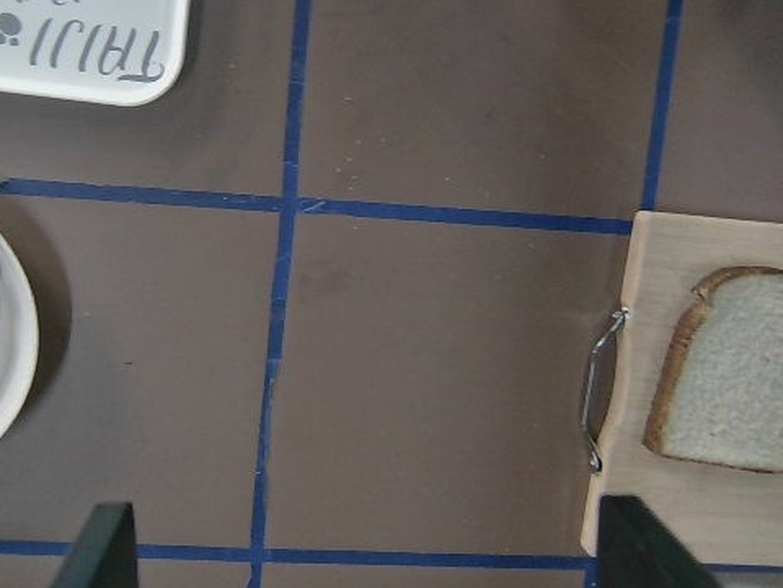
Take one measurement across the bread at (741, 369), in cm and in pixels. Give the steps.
Real size ≈ 13.3 cm
Opposite edges: (720, 464), (764, 267)
Apparent size = √((764 − 720)² + (464 − 267)²) = 202 px
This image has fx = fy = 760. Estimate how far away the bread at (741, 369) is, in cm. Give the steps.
Distance from the camera = focal length × real size ÷ apparent size = 760 × 13.3 ÷ 202 = 50.0 cm
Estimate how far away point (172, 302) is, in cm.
48.6
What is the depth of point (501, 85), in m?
0.48
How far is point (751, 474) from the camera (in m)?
0.52
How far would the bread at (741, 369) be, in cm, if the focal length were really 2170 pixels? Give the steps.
Distance from the camera = focal length × real size ÷ apparent size = 2170 × 13.3 ÷ 202 = 142.9 cm
